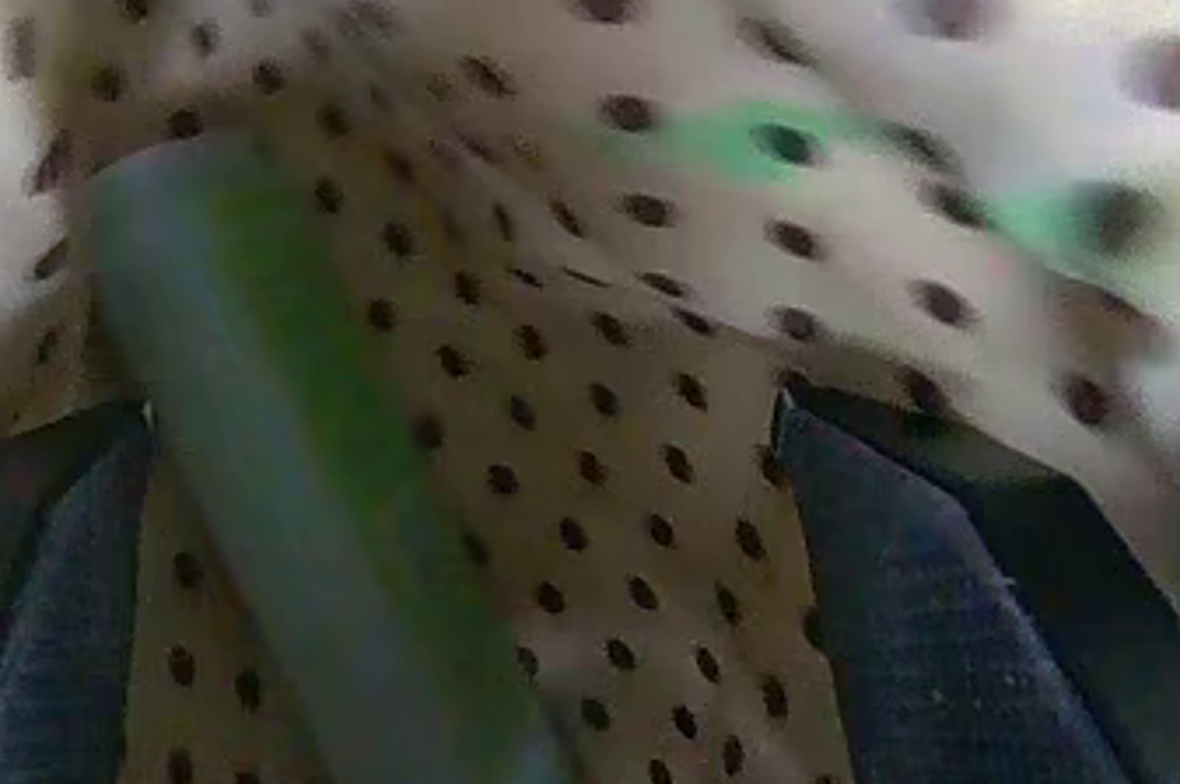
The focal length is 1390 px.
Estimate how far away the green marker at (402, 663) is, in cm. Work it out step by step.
Physical span ≈ 1.9 cm
Edge pixels: (298, 713), (500, 617)
Apparent span = √((500 − 298)² + (713 − 617)²) = 224 px
Depth = focal length × physical span / apparent span = 1390 × 1.9 / 224 = 11.8 cm
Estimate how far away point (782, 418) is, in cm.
10.2
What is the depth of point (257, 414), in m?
0.116
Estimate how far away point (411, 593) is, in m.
0.117
